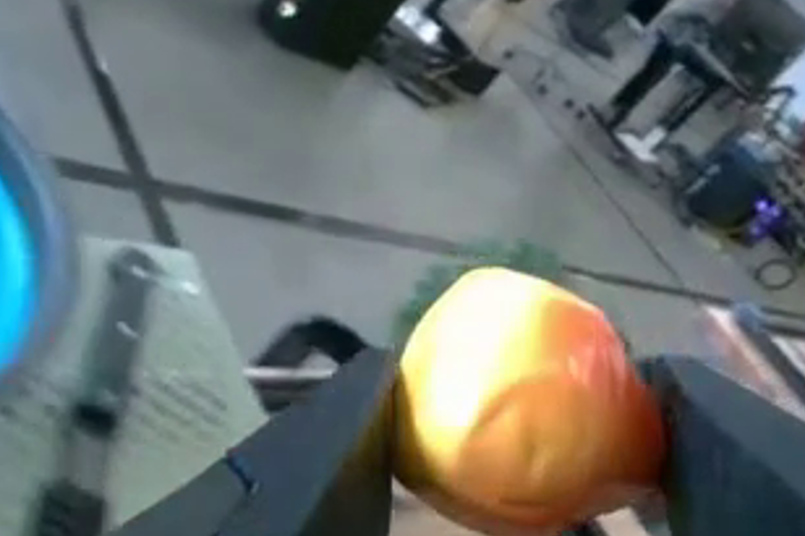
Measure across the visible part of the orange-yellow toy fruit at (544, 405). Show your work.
Physical span ≈ 3.0 cm
Opposite edges: (395, 405), (659, 405)
Apparent span = 659 − 395 = 264 px
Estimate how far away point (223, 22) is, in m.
3.55
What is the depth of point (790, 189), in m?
5.85
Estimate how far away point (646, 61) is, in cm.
586.1
